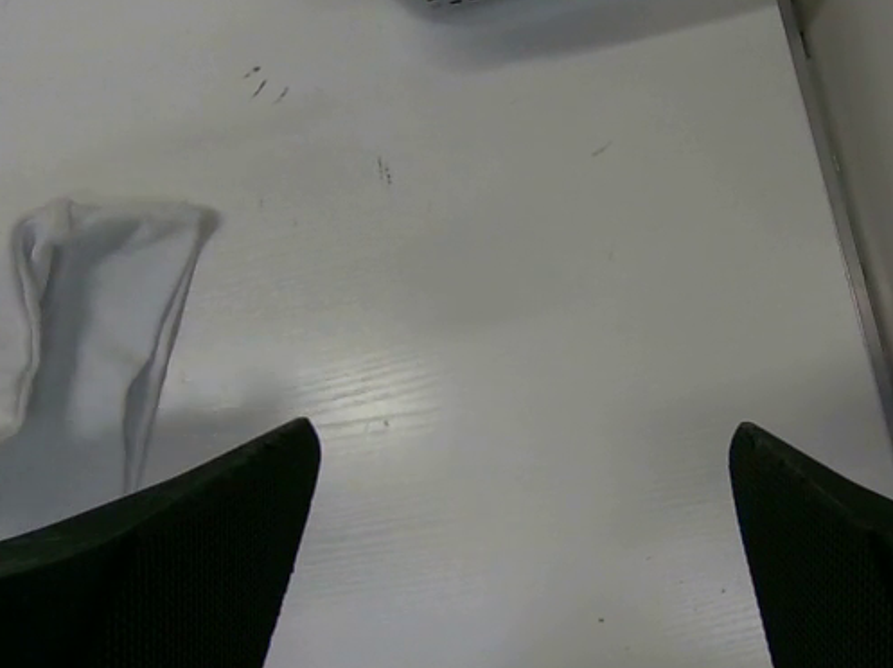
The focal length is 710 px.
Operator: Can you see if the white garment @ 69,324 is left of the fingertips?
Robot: Yes.
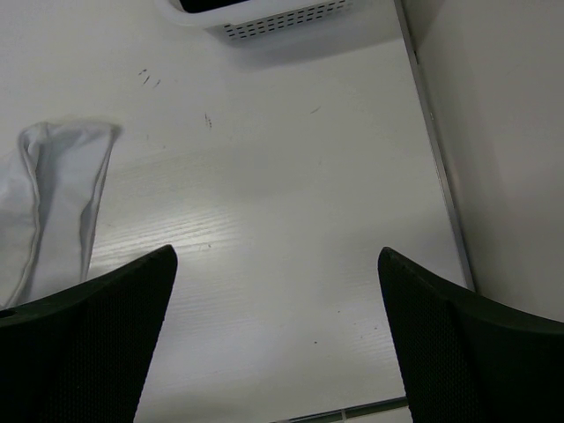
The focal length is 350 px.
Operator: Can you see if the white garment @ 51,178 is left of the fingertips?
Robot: Yes.
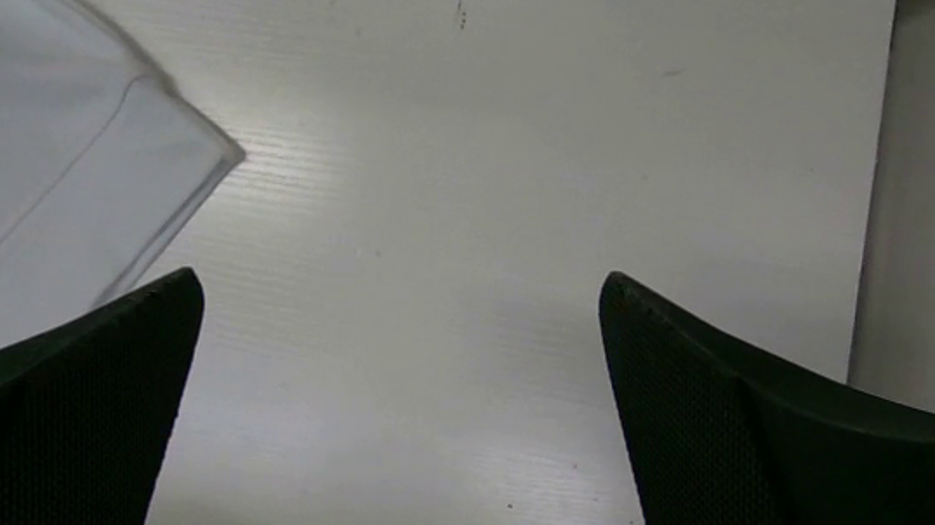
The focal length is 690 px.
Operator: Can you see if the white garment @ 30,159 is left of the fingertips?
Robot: Yes.
